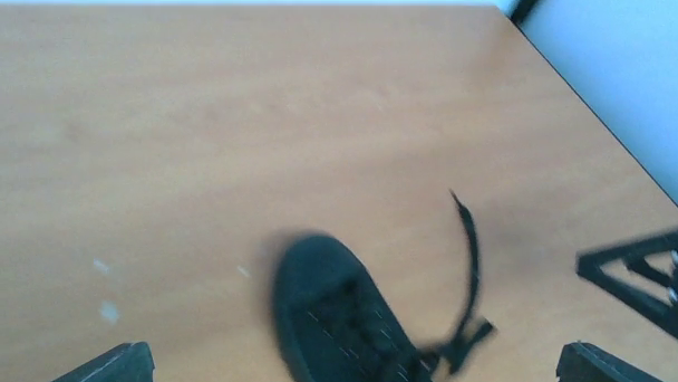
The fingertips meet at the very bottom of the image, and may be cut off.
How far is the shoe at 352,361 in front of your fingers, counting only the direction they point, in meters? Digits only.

0.158

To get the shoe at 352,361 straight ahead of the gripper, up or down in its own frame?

down

